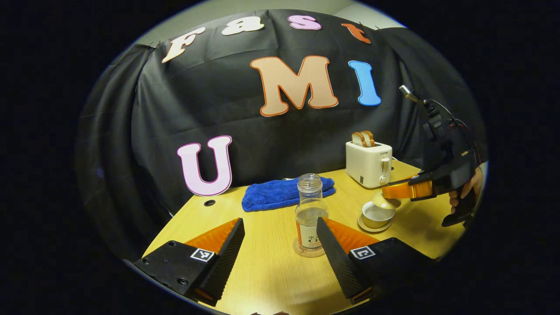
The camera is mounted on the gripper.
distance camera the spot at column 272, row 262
Roughly 20.1 centimeters.
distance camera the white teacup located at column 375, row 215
Roughly 24.3 centimeters.
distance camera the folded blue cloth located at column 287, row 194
Roughly 44.5 centimeters.
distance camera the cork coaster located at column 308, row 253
Roughly 20.9 centimeters.
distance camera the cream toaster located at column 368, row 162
Roughly 39.0 centimeters.
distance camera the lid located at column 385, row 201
Roughly 23.4 centimeters.
